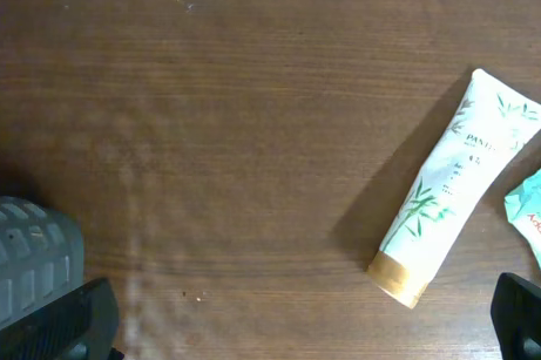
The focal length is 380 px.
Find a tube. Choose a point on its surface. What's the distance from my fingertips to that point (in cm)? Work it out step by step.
Where the fingertips would meet: at (303, 297), depth ≈ 9.5 cm
Tube: at (500, 119), depth ≈ 32.8 cm
Ahead = object depth − fingertip depth = 32.8 − 9.5 = 23.3 cm
Right of the fingertips ≈ 16.8 cm
Down from the fingertips ≈ -7.2 cm
Total distance = √(ahead² + right² + down²) = √(23.3² + 16.8² + (-7.2)²) = 29.6 cm
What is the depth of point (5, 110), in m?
0.346
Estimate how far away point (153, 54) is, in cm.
35.0
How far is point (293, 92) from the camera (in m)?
0.351
